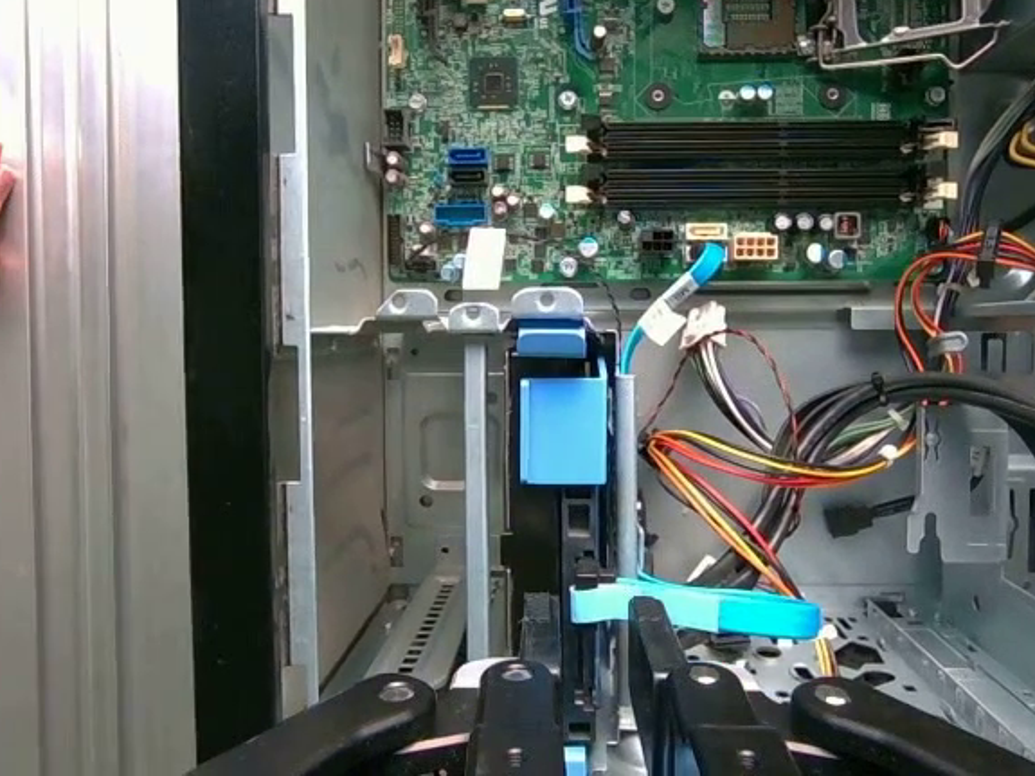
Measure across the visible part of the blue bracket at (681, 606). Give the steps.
True size ~ 6.3 cm
Opposite edges: (570, 598), (822, 617)
Apparent size = sqrt((822 - 570)**2 + (617 - 598)**2) = 253 px
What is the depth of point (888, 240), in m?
0.305
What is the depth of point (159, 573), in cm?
34.3
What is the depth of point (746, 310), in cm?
32.0
